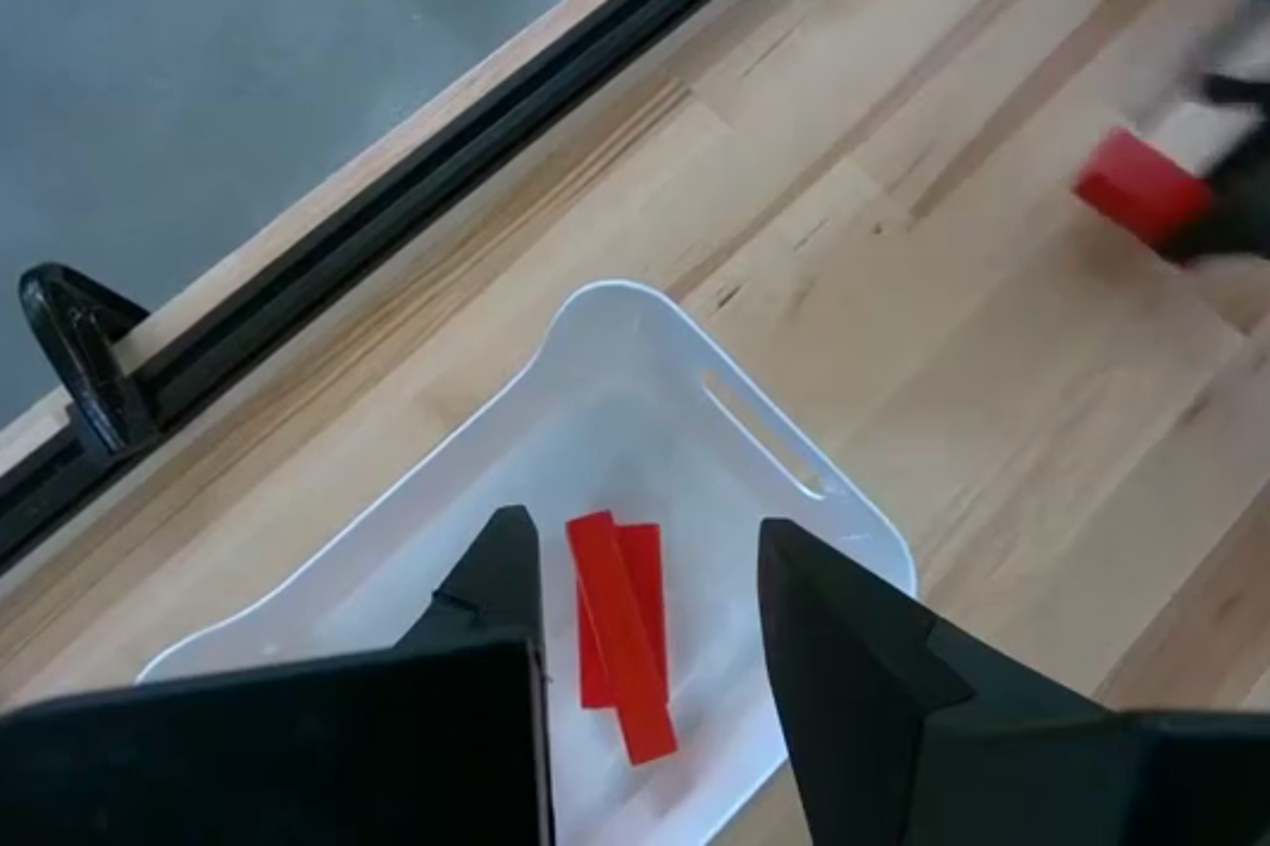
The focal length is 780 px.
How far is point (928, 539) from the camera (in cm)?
30.2
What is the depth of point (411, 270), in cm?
31.2
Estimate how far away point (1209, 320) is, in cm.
32.8
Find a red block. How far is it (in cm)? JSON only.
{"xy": [627, 656], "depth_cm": 25.9}
